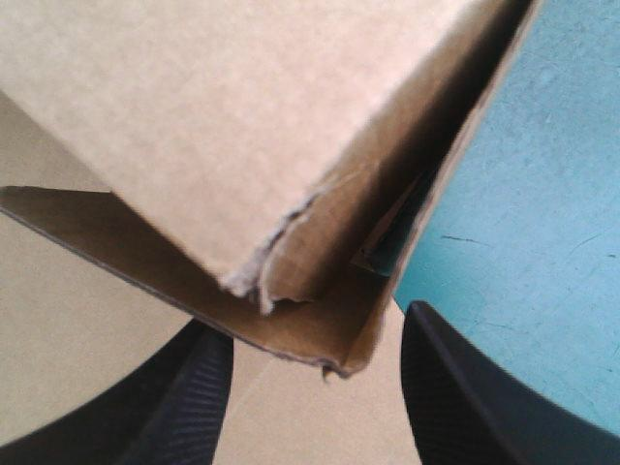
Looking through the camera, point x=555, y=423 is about 70 mm away.
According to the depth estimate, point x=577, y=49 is 257 mm from the camera.
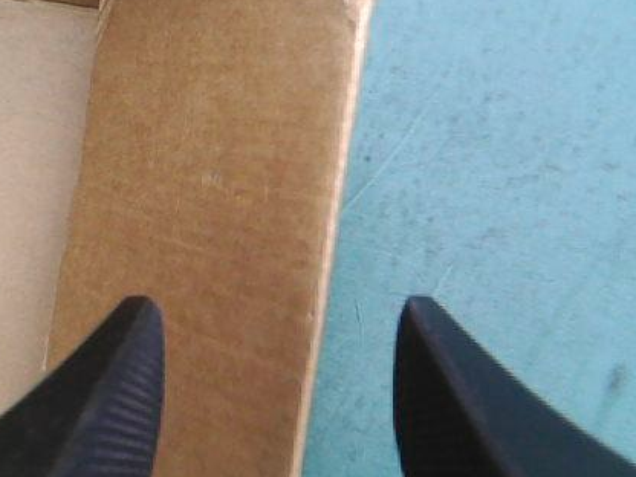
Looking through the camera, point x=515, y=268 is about 276 mm away.
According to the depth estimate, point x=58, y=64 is 246 mm from the camera.
